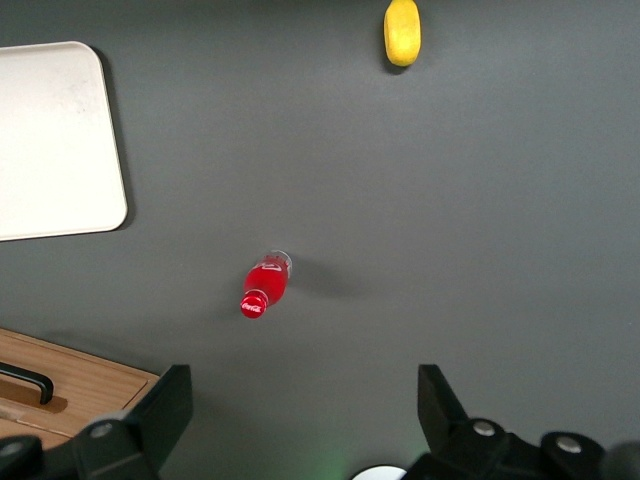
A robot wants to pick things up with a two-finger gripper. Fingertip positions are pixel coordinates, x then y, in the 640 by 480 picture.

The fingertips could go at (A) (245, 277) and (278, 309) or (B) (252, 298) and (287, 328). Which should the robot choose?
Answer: A

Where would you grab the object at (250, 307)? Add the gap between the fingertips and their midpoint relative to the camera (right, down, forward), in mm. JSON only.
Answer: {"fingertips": [[237, 290], [275, 308]], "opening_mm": 50, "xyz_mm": [-81, 71, 462]}

